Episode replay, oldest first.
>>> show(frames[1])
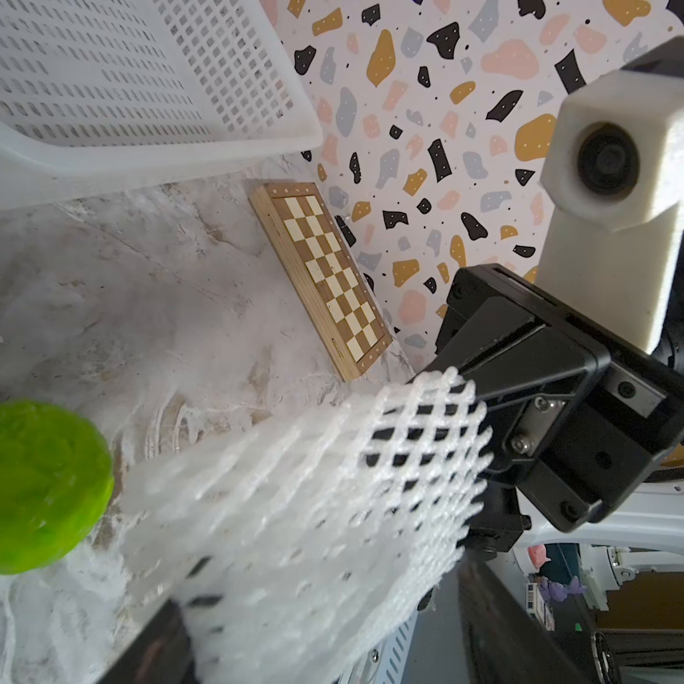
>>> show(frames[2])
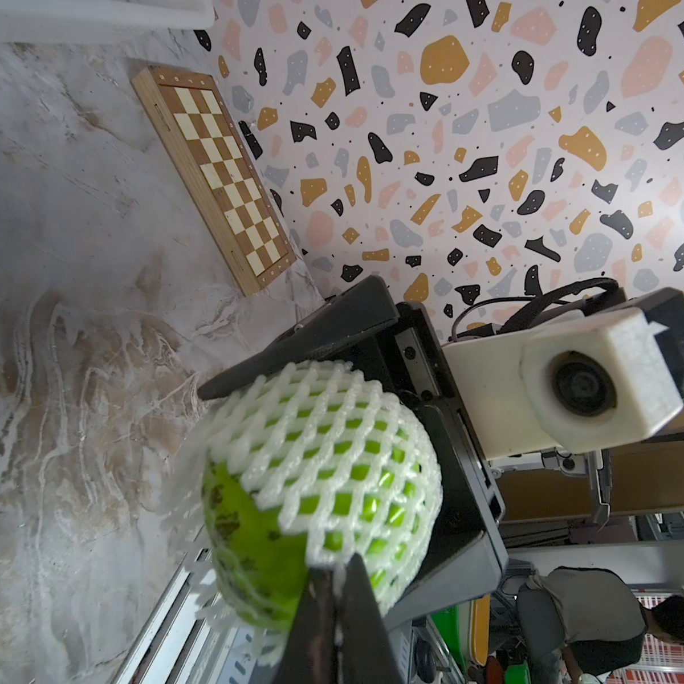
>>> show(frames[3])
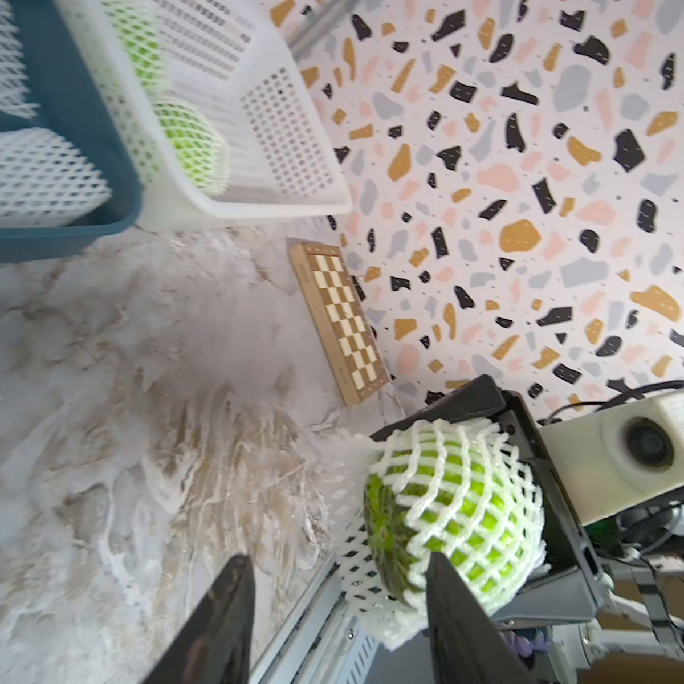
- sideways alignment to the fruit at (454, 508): 41 millimeters to the right
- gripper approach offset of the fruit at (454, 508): 42 millimeters
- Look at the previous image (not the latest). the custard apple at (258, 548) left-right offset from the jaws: 22 millimeters to the left
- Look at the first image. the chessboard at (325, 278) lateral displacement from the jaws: 23 millimeters to the left
